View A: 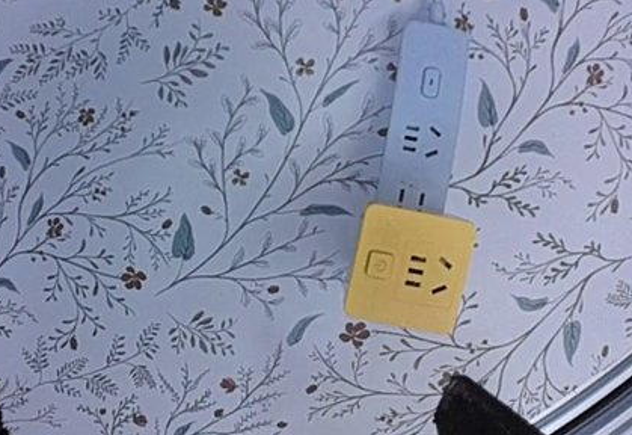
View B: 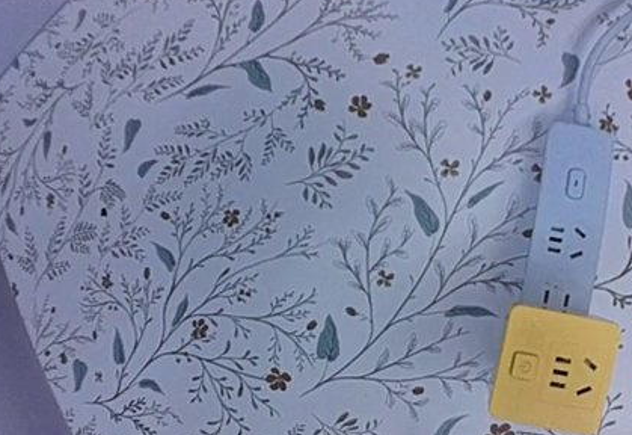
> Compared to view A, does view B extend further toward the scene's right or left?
left
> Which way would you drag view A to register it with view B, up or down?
down
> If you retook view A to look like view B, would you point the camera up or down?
up
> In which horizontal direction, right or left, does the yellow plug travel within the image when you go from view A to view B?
right
